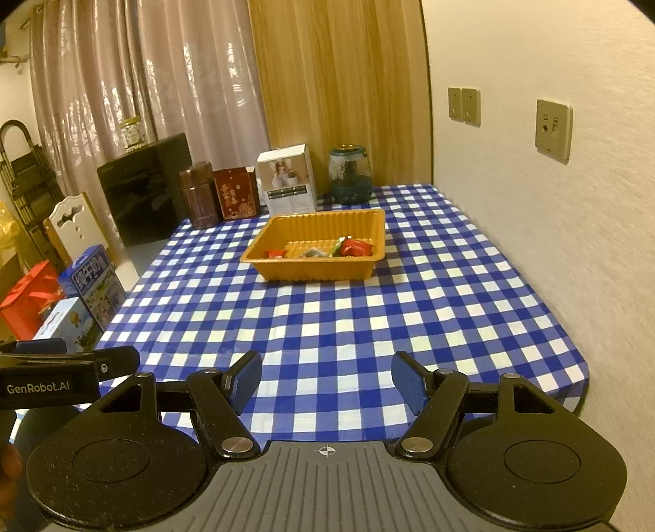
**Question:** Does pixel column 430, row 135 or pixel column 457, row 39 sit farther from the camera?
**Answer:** Pixel column 430, row 135.

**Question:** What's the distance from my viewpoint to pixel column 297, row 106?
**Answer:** 78.8 centimetres.

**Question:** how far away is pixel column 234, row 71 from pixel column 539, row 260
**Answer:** 168.7 centimetres.

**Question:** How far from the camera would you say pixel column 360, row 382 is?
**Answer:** 38.4 centimetres.

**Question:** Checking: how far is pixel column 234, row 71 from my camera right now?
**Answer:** 134.0 centimetres.

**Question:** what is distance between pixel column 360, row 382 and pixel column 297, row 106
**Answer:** 77.4 centimetres.

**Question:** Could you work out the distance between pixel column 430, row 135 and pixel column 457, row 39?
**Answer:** 36.2 centimetres.

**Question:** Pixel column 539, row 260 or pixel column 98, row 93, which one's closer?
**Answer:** Pixel column 539, row 260.

